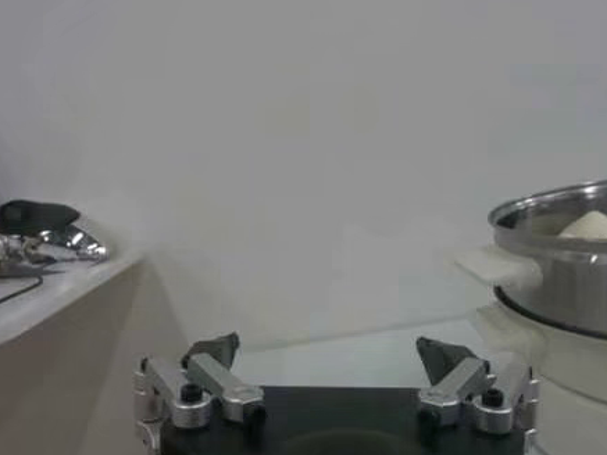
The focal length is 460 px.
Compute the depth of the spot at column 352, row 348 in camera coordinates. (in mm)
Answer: 706 mm
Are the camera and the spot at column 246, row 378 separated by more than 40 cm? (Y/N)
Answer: Y
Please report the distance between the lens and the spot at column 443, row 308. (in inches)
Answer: 29.3 in
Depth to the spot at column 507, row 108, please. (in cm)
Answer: 68.4 cm
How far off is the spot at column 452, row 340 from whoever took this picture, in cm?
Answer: 67.1 cm
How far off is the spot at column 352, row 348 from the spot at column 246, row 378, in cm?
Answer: 16.7 cm
